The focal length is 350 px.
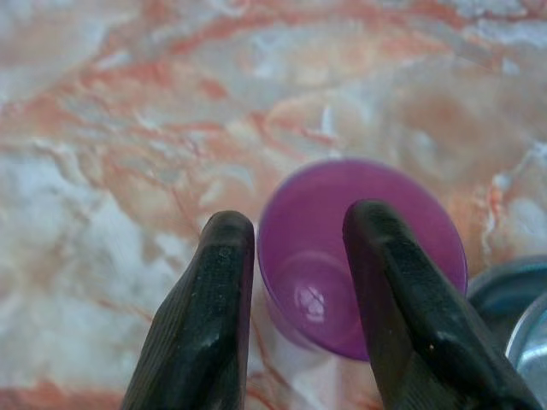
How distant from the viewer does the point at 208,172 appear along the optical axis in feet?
0.77

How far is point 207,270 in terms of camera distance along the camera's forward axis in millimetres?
68

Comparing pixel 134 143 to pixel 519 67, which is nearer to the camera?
pixel 134 143

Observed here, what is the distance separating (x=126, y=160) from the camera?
234 mm

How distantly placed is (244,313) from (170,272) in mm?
143

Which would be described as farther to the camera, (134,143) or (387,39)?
(387,39)

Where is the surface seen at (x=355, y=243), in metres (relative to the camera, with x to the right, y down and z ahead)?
(0.022, 0.011, 0.092)

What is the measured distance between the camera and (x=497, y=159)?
0.27 m

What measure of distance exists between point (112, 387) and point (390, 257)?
16.1 centimetres

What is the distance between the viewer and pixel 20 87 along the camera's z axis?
10.19 inches

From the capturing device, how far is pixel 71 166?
0.23m

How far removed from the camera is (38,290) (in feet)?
0.61

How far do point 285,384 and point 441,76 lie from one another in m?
0.29

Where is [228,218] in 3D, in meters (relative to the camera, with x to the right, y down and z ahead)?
(-0.012, 0.004, 0.094)

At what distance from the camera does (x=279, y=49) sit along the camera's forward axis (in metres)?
0.31

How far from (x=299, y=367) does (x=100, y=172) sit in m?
0.17

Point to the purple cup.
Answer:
(320, 231)

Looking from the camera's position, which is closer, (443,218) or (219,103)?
(443,218)
